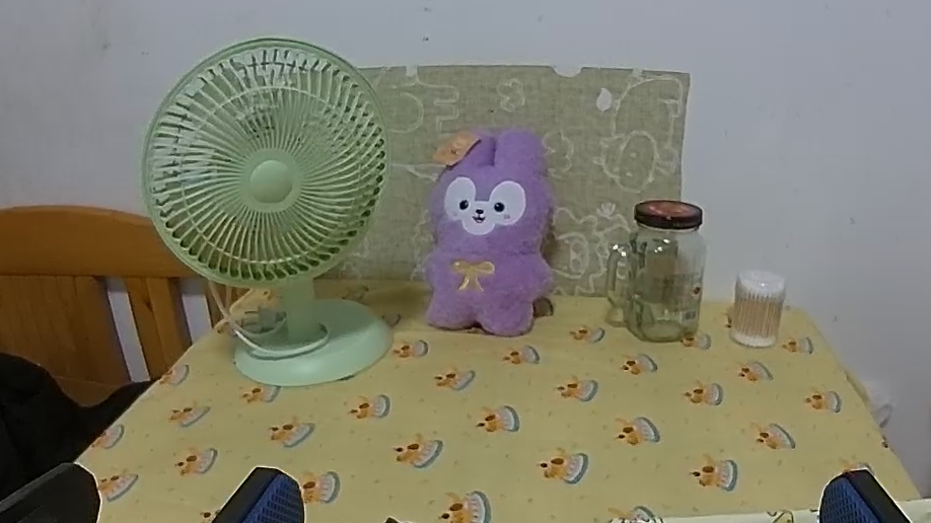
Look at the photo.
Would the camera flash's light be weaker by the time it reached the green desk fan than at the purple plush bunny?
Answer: No.
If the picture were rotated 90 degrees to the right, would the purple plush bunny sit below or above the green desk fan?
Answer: Below.
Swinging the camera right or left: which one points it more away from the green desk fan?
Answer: Right.
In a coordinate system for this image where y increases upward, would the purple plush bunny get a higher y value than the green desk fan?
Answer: No.
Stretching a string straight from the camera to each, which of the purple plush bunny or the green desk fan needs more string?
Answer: The purple plush bunny.
